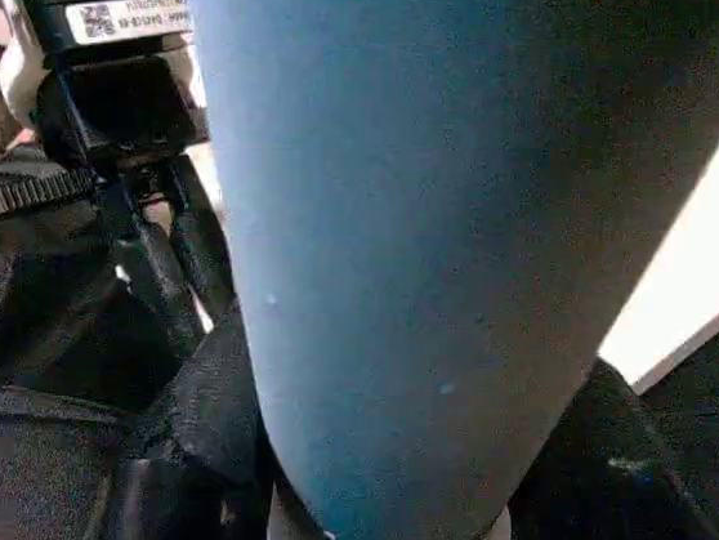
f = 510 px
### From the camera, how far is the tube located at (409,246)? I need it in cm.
About 4.3 cm.

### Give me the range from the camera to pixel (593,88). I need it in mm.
It's about 36 mm away.

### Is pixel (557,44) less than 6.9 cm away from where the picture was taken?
Yep.

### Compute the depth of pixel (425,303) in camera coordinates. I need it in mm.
About 47 mm from the camera.

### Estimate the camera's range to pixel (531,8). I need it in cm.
Close to 3.3 cm.

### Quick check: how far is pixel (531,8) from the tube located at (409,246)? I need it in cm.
Estimated: 1.9 cm.

